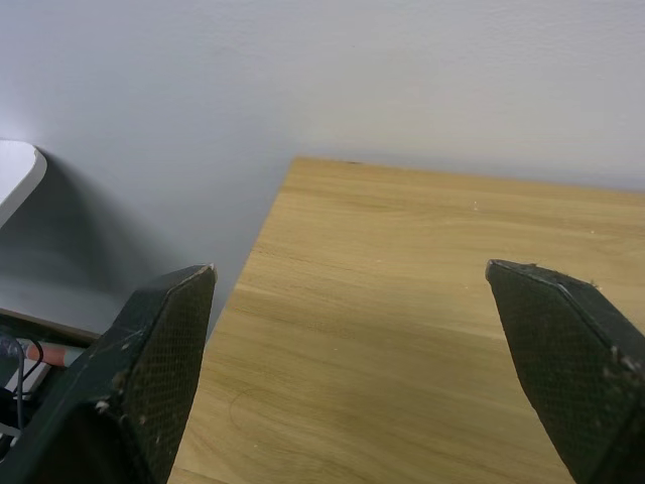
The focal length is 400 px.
- Say the depth of pixel (x=562, y=102).
- Pixel (x=562, y=102) sits about 199 millimetres away.
- how far away is pixel (x=85, y=187) from pixel (x=510, y=67)
- Best guess: 384 millimetres.
- I'm trying to tell which is farther from the camera, pixel (x=587, y=368) or pixel (x=510, y=67).
- That would be pixel (x=510, y=67).
- Checking: how far is pixel (x=562, y=102) from pixel (x=587, y=368)?
- 179 millimetres
- Is pixel (x=439, y=90) farther from the camera than pixel (x=176, y=87), or is it the other way around?
- Pixel (x=176, y=87).
- Depth estimate for pixel (x=335, y=184), please.
- About 260 millimetres from the camera.
